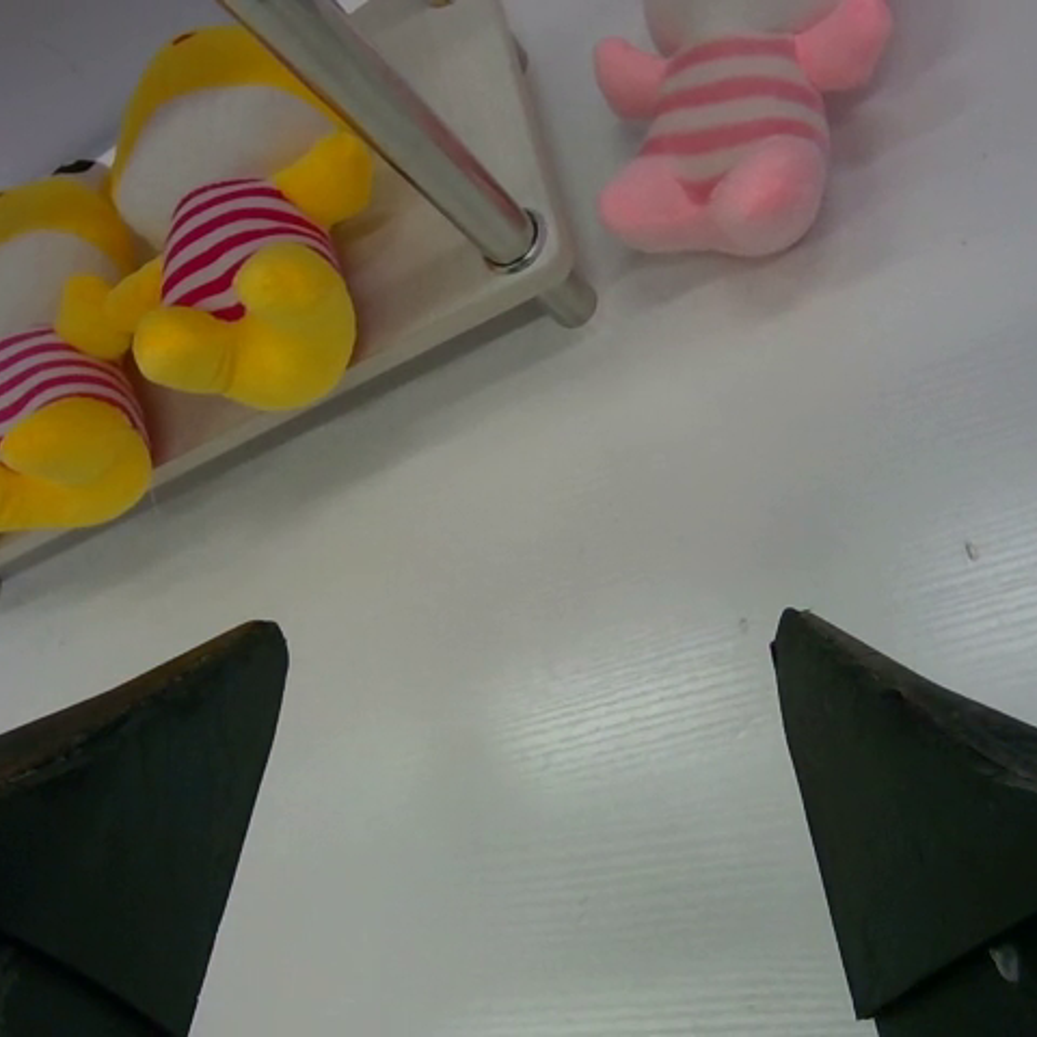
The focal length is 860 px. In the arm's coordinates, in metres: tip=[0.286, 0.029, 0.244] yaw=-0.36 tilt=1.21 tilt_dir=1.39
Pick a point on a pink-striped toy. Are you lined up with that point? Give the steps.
Pink-striped toy: at (739, 119)
Going straight down, the gripper lands at: (792, 715)
Offset right in the picture ≈ 0.016 m (measured in the arm's xy plane; from this camera angle, the point appears left of the landing spot)
Offset up in the picture ≈ 0.221 m
Picture right, in the arm's axes = (cos(yaw), sin(yaw)) = (cos(-0.36), sin(-0.36)) = (0.936, -0.352)
Picture up, in the arm's axes = (-sin(yaw), cos(yaw)) = (0.352, 0.936)
Move = offset right * picture right + offset up * picture up = 0.016 * (0.936, -0.352) + 0.221 * (0.352, 0.936) = (0.093, 0.201) m
Target = tip + move = (0.286, 0.029) + (0.093, 0.201) = (0.379, 0.230) m
Length of the move = sqrt(0.093^2 + 0.201^2) = 0.221 m
Lined up (within 0.02 m)? 0.221 >= 0.02, so no
